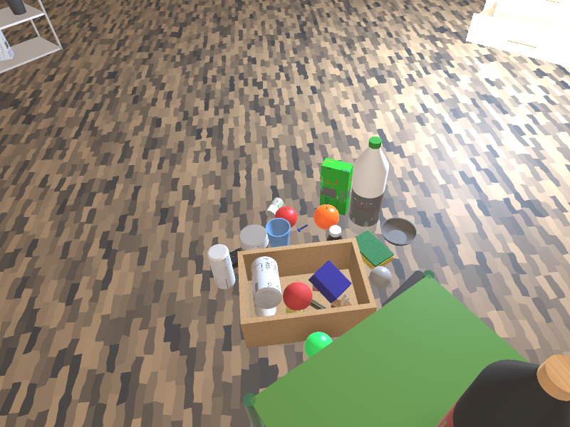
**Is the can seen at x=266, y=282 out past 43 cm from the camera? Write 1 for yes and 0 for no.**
1

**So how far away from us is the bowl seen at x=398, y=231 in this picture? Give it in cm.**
About 117 cm from the camera.

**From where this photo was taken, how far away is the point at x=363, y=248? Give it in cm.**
It's roughly 110 cm from the lens.

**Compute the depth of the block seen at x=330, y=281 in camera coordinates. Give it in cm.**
It's 92 cm away.

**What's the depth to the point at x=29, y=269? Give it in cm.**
Roughly 114 cm from the viewpoint.

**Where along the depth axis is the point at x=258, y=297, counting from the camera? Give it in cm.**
Close to 89 cm.

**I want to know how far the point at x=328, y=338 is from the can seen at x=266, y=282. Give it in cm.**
~19 cm

